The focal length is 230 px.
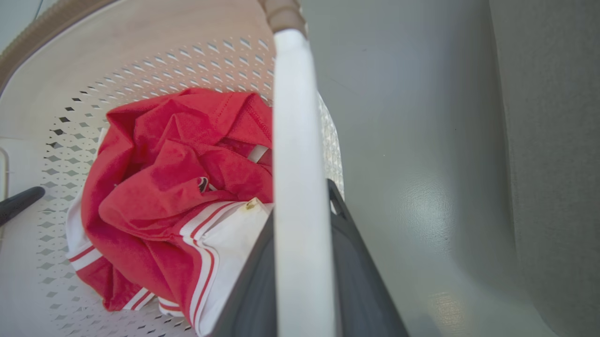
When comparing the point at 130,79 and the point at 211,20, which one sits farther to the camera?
the point at 130,79

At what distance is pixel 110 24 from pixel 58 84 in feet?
0.259

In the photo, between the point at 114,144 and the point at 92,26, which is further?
the point at 114,144

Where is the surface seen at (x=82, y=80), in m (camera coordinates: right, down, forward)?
(-0.156, -0.063, 0.156)

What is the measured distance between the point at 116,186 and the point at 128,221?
3.7 centimetres

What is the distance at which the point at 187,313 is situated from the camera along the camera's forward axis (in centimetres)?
16.1

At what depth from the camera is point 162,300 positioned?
17.6cm

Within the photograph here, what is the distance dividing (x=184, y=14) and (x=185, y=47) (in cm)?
2.0

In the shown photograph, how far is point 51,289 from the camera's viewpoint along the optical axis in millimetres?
182

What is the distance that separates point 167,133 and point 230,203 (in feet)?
0.228

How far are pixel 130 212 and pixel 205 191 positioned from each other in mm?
45

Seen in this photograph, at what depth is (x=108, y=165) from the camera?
16.4 centimetres

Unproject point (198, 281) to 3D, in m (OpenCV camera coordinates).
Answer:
(-0.072, 0.082, 0.161)

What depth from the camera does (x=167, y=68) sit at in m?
0.151

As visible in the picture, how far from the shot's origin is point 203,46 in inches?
5.14

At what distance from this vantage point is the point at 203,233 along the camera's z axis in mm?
149

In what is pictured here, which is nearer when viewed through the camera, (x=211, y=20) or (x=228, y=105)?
(x=211, y=20)

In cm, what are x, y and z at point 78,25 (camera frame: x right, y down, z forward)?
(-12.4, -7.9, 12.0)

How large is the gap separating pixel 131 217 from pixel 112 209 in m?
0.013

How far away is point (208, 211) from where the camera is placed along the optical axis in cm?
15.7

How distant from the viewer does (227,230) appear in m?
0.151
